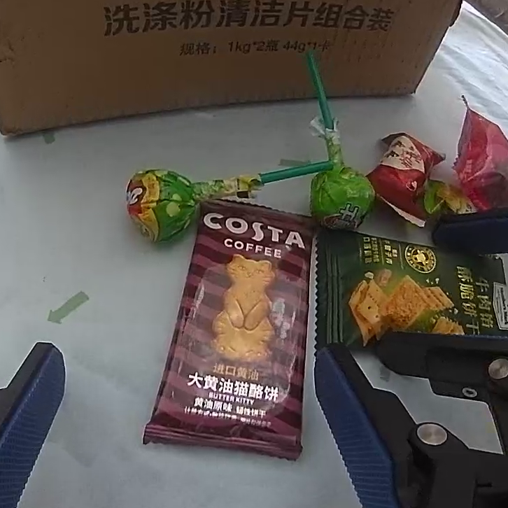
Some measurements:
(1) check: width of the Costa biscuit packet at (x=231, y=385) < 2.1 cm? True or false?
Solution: False.
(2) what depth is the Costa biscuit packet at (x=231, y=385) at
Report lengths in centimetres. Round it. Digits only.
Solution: 12
